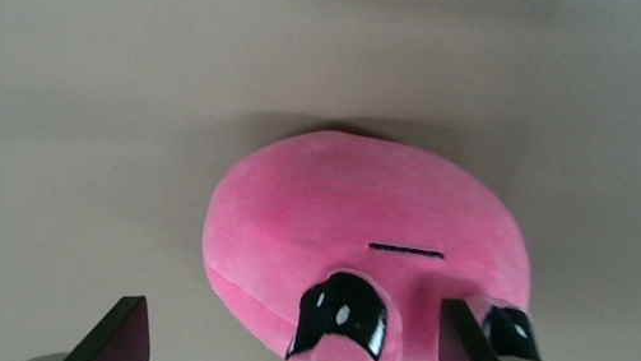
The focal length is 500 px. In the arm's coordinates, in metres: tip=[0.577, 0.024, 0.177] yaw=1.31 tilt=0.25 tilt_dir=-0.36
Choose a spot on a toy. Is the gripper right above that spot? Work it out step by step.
Toy: pixel (339, 237)
Going straight down, the gripper lands at: (305, 234)
Error right in the image ≈ 0.016 m
Error up in the image ≈ 0.000 m
Image right, in the arm's axes = (cos(yaw), sin(yaw)) = (cos(1.31), sin(1.31)) = (0.258, 0.966)
Image up, in the arm's axes = (-sin(yaw), cos(yaw)) = (-0.966, 0.258)
Move = error right * image right + error up * image up = 0.016 * (0.258, 0.966) + 0.000 * (-0.966, 0.258) = (0.004, 0.015) m
Target = tip + move = (0.577, 0.024) + (0.004, 0.015) = (0.581, 0.039) m
Distance to move = sqrt(0.004^2 + 0.015^2) = 0.016 m
Lined up (within 0.02 m)? 0.016 < 0.02, so yes
